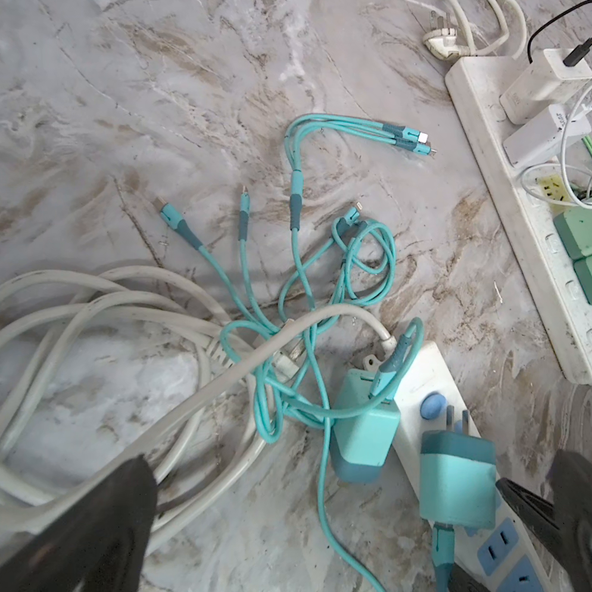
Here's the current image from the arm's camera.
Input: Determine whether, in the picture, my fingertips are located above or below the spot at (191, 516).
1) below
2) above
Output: 2
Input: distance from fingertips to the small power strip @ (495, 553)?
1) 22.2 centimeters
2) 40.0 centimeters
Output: 1
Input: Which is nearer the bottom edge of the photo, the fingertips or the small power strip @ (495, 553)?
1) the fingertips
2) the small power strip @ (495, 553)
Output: 2
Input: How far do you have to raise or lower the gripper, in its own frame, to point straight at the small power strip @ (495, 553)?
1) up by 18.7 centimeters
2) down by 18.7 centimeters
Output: 2
